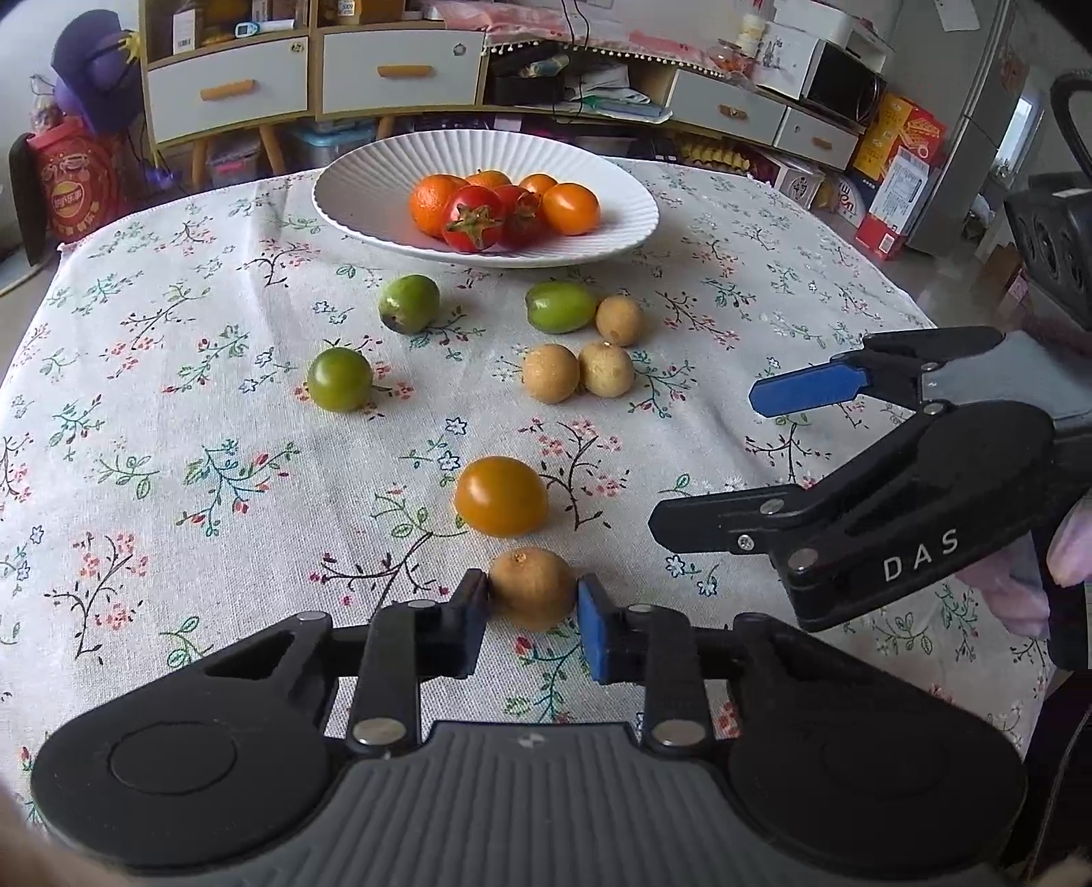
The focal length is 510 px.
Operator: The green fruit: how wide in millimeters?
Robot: 35 mm
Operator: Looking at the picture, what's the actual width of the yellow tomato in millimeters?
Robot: Best guess: 32 mm.
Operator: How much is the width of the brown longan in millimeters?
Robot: 24 mm
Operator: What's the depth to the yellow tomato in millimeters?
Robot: 166 mm.
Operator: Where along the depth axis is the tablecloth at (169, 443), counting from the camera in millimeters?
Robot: Roughly 179 mm.
